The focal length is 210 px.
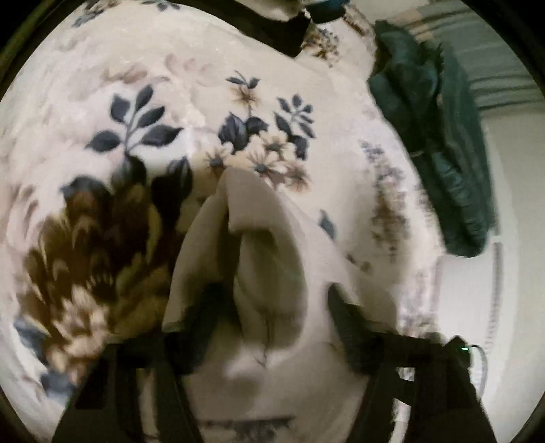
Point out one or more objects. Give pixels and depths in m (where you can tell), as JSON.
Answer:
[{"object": "jacket", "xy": [433, 143], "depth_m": 0.363}, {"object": "blanket", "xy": [164, 102], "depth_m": 0.124}, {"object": "garment", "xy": [259, 245]}]

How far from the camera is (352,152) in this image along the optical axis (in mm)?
277

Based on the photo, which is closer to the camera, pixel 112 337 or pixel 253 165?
pixel 112 337

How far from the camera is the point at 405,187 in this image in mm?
415

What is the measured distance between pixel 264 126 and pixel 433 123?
415 millimetres

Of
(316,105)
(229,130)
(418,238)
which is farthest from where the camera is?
(418,238)

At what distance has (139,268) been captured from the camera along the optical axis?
0.115 meters

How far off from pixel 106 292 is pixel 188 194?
9.1 cm

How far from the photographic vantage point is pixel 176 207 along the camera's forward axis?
0.134 m

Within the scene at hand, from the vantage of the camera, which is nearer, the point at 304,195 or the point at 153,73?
the point at 153,73

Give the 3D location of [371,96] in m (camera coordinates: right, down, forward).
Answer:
(0.218, -0.302, 0.358)

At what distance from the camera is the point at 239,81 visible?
6.56 inches

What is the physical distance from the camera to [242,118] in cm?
16.8

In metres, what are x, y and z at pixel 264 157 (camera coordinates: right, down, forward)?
(-0.008, -0.066, 0.180)

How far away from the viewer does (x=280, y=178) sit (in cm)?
19.0

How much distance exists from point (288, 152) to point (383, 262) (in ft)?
0.826

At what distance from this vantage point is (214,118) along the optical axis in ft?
0.495

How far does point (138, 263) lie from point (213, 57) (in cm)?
19.9
